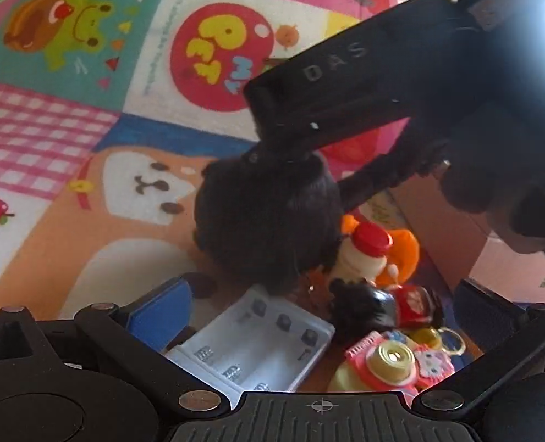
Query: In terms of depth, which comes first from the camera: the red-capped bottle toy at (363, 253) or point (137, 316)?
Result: point (137, 316)
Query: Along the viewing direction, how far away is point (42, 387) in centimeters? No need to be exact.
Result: approx. 6 cm
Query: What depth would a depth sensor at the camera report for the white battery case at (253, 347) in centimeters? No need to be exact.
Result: approx. 18 cm
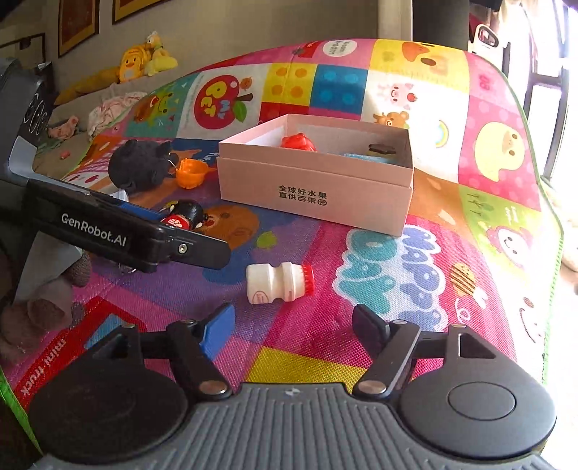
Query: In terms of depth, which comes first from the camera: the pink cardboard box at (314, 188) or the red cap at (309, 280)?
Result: the red cap
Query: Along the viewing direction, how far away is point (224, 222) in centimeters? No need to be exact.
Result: approx. 26 cm
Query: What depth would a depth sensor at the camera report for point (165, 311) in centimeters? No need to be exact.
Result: approx. 17 cm
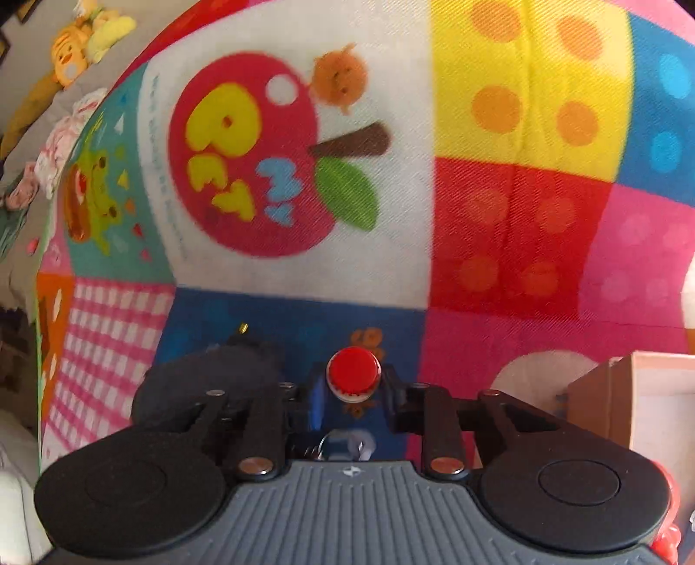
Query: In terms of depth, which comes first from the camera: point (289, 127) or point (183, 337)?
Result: point (289, 127)
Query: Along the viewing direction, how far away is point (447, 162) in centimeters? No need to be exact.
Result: approx. 14 cm
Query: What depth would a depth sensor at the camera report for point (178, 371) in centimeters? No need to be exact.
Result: approx. 14 cm
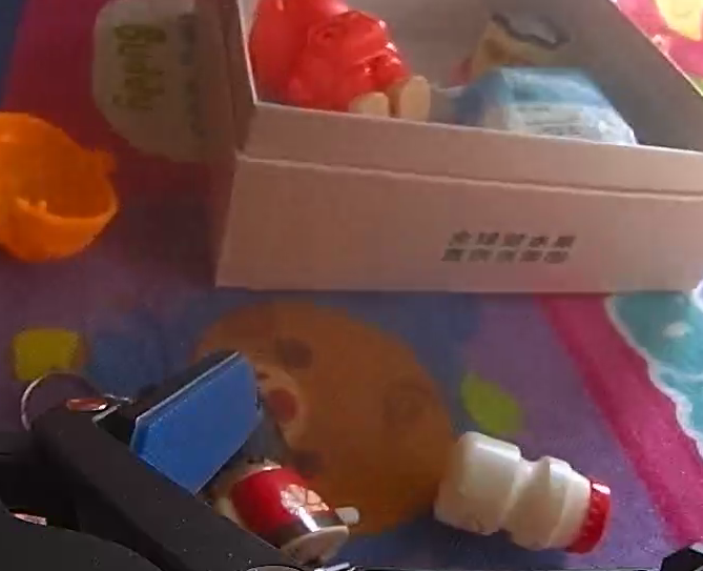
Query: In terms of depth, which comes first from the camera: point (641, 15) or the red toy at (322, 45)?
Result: the red toy at (322, 45)
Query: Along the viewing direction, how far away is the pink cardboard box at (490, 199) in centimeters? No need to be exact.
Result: approx. 25 cm
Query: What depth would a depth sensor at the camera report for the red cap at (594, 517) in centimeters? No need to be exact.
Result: approx. 19 cm
